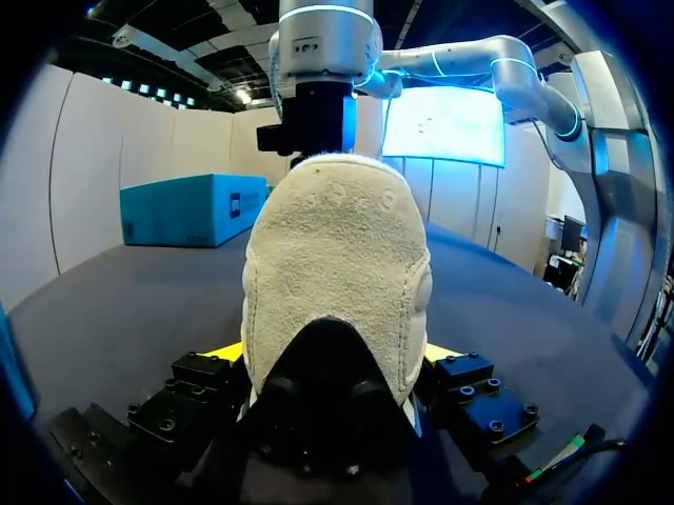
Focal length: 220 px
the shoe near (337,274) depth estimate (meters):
0.07
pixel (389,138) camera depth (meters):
1.69
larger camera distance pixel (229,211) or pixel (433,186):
pixel (433,186)
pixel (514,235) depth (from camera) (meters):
1.91
